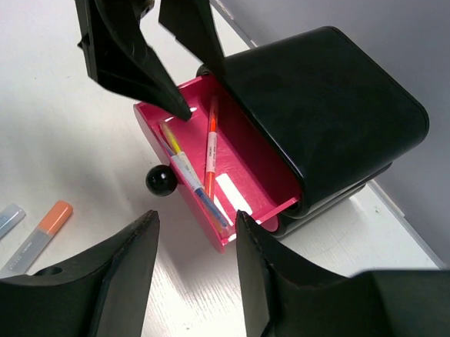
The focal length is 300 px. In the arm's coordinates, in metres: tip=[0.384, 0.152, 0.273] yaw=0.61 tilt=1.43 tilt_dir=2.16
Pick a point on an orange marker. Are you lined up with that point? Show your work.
Orange marker: at (35, 243)
Where the gripper would land if lowered straight down: (170, 303)
Gap right in the picture ≈ -0.171 m
Gap up in the picture ≈ 0.061 m
Picture right, in the arm's axes = (cos(yaw), sin(yaw)) = (cos(0.61), sin(0.61)) = (0.820, 0.573)
Picture up, in the arm's axes = (-sin(yaw), cos(yaw)) = (-0.573, 0.820)
Move = gap right × picture right + gap up × picture up = -0.171 × (0.820, 0.573) + 0.061 × (-0.573, 0.820) = (-0.175, -0.048) m
New position = tip + move = (0.384, 0.152) + (-0.175, -0.048) = (0.209, 0.104) m
Distance to move = √((-0.175)² + (-0.048)²) = 0.181 m
Lined up (within 0.02 m)? 0.181 ≥ 0.02, so no
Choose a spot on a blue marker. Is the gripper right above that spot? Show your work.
Blue marker: at (6, 220)
Where the gripper would land if lowered straight down: (170, 303)
Gap right in the picture ≈ -0.214 m
Gap up in the picture ≈ 0.088 m
Picture right, in the arm's axes = (cos(yaw), sin(yaw)) = (cos(0.61), sin(0.61)) = (0.820, 0.573)
Picture up, in the arm's axes = (-sin(yaw), cos(yaw)) = (-0.573, 0.820)
Move = gap right × picture right + gap up × picture up = -0.214 × (0.820, 0.573) + 0.088 × (-0.573, 0.820) = (-0.226, -0.050) m
New position = tip + move = (0.384, 0.152) + (-0.226, -0.050) = (0.158, 0.102) m
Distance to move = √((-0.226)² + (-0.050)²) = 0.231 m
Lined up (within 0.02 m)? 0.231 ≥ 0.02, so no
